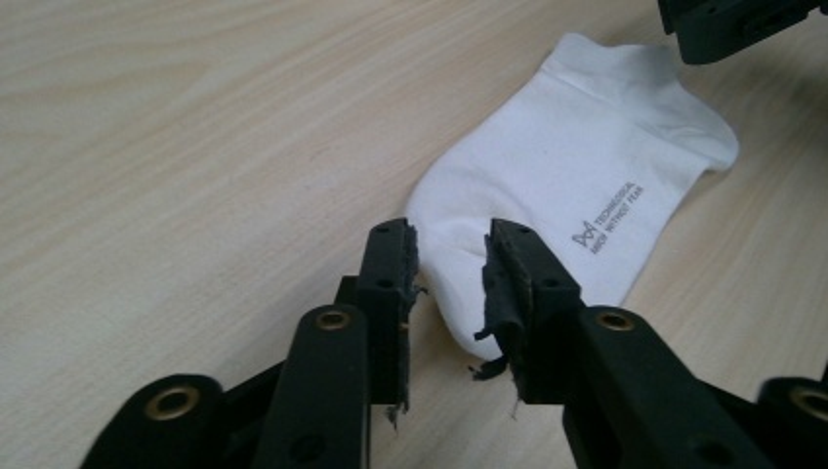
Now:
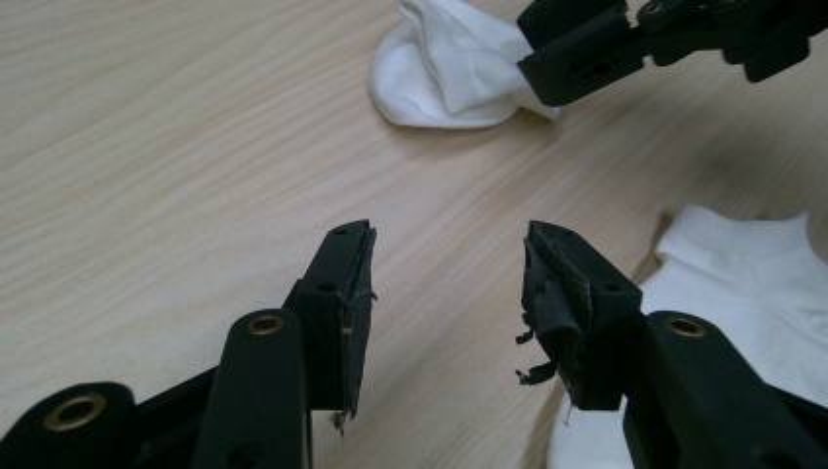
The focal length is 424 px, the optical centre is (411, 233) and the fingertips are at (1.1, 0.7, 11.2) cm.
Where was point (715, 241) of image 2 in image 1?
[590, 65]
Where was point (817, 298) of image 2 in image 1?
[679, 119]
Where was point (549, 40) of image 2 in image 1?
out of view
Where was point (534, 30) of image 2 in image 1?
out of view
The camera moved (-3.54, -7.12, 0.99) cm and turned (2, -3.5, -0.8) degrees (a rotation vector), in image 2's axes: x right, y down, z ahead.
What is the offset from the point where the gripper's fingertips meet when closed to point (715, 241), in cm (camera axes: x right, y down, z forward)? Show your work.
Match in image 1: (590, 65)
Lens distortion: small
With the camera's turn undone = (590, 65) rotated by (-2, 3.5, 0.8) degrees = (621, 80)
Shift in y = 80 - 241 = -161 px
Pixels from centre = 80 - 233 = -153 px
Depth = (focal length * move down - pixels from centre * move ahead) / shift = (424 * (-7.12) - (-153) * 0.99) / (-161) = (-3018.88 - (-151.47)) / (-161) = -2867.41 / (-161) = 17.8 cm
Right of the camera = (x - centre x) * depth / focal length = (715 - 411) * 17.8 / 424 = 12.8 cm
Down from the camera = (y - centre y) * depth / focal length = (241 - 233) * 17.8 / 424 = 0.3 cm
Offset = (right, down, depth) - fingertips = (12.8, 0.3, 17.8) - (1.1, 0.7, 11.2) = (11.7, -0.4, 6.6) cm
If I closed now, would that point be between the fingertips? no
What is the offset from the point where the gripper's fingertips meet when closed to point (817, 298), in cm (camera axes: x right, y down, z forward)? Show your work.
Match in image 1: (679, 119)
Lens distortion: small
With the camera's turn undone = (679, 119) rotated by (-2, 3.5, 0.8) degrees = (716, 134)
Shift in y = 134 - 298 = -164 px
Pixels from centre = 134 - 233 = -99 px
Depth = (focal length * move down - pixels from centre * move ahead) / shift = (424 * (-7.12) - (-99) * 0.99) / (-164) = (-3018.88 - (-98.01)) / (-164) = -2920.87 / (-164) = 17.8 cm
Right of the camera ≈ 17.2 cm
Down from the camera ≈ 2.7 cm
Offset = (right, down, depth) - fingertips = (17.2, 2.7, 17.8) - (1.1, 0.7, 11.2) = (16.1, 2.0, 6.6) cm
If I closed now, would that point be between the fingertips? no
